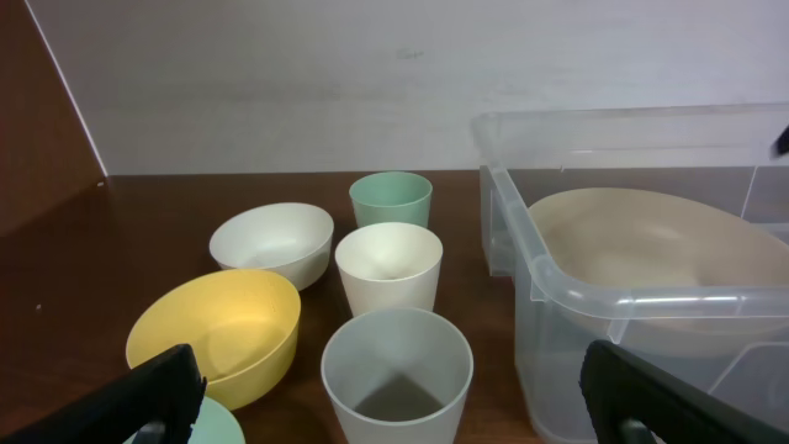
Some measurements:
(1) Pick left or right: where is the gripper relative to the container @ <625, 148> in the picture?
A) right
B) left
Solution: B
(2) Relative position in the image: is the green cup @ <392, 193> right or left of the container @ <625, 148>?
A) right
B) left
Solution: B
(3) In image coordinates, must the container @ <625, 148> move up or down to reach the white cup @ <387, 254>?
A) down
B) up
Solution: A
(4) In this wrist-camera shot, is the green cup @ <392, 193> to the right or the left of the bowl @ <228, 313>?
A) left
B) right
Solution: B
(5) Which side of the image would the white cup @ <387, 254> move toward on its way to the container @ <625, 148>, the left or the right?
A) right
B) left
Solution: A
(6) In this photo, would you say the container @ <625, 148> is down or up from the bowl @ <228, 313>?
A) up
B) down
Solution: A
